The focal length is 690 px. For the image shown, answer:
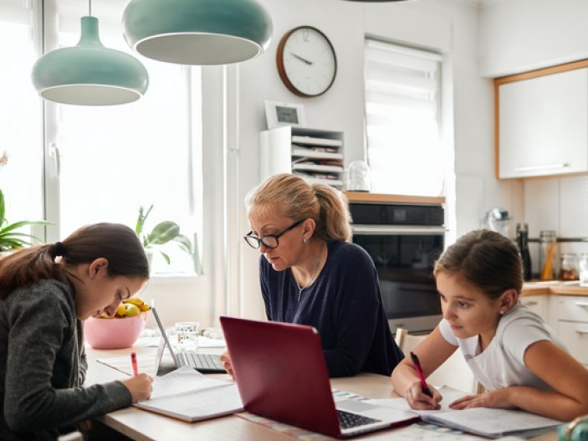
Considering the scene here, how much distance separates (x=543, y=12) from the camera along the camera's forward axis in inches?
162

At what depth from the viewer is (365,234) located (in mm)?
3326

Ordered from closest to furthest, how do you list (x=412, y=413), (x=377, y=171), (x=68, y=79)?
1. (x=412, y=413)
2. (x=68, y=79)
3. (x=377, y=171)

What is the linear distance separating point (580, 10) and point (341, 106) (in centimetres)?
150

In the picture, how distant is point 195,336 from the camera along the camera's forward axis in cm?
229

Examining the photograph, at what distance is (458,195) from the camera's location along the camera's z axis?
14.1 ft

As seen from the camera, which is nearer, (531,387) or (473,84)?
(531,387)

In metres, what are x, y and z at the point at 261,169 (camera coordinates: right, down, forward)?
(-0.16, -0.25, 3.41)

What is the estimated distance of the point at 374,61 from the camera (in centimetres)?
405

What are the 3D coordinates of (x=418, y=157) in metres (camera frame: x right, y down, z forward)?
(0.78, -0.39, 4.31)

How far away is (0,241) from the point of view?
8.44 ft

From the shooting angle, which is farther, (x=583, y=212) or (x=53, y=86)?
(x=583, y=212)

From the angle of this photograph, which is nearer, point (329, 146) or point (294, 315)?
point (294, 315)

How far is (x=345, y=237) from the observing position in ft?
7.02

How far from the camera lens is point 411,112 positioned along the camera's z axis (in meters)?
4.27

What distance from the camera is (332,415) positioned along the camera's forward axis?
1.26m

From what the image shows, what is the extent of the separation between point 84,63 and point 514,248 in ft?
4.33

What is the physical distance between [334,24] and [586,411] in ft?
9.34

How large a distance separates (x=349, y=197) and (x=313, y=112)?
648 mm

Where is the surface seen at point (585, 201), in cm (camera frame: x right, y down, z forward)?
(180, -12, 426)

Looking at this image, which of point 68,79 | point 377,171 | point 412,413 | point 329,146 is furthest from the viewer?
point 377,171

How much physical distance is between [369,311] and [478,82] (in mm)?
2939

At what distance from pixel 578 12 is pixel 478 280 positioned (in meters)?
3.06
